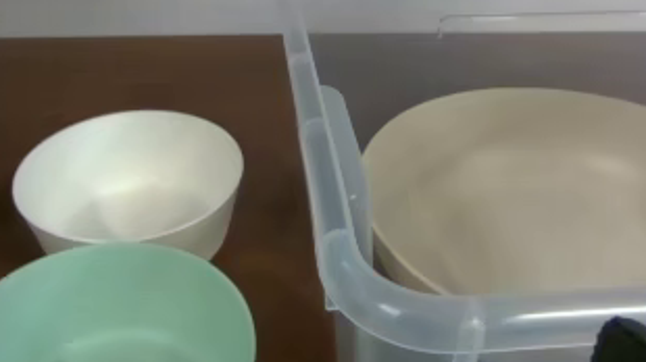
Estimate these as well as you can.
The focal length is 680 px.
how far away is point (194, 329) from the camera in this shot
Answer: 301 mm
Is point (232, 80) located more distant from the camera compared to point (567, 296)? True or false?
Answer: true
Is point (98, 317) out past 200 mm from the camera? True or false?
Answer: true
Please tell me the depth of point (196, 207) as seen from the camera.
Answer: 388 mm
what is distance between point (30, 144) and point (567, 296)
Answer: 394 mm
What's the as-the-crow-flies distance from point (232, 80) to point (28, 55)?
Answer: 196 mm
